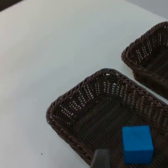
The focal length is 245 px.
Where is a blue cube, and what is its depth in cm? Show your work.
Location: (137, 143)
Edges: (137, 125), (138, 164)
Apparent span = √((138 − 137)² + (164 − 125)²) = 39 px
Actual span ≈ 7.0 cm
Depth = focal length × actual span ÷ apparent span = 245 × 7.0 ÷ 39 = 44.0 cm
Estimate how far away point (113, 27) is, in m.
0.75
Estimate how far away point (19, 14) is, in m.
0.83
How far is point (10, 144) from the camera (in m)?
0.52
